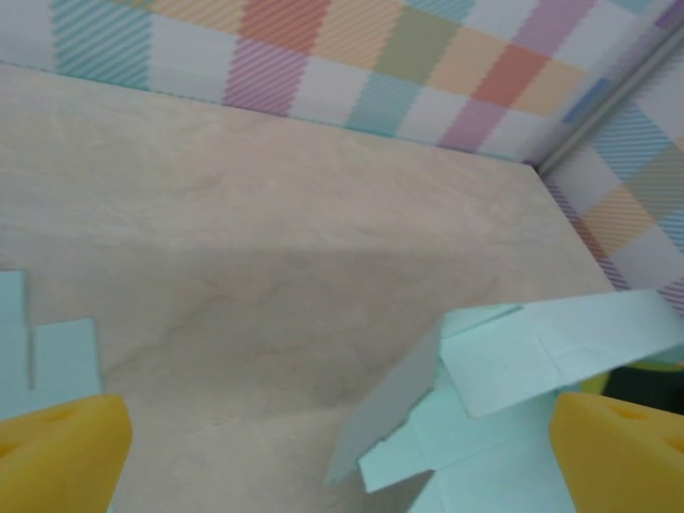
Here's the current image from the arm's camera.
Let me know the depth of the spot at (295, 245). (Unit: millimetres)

422 millimetres.

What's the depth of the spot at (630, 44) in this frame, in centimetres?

62.6 centimetres.

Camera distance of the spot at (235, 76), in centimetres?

49.9 centimetres.

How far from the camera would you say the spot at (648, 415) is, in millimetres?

77 millimetres.

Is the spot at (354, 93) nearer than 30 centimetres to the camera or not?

No.

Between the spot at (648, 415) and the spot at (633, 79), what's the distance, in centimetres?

77.1 centimetres.

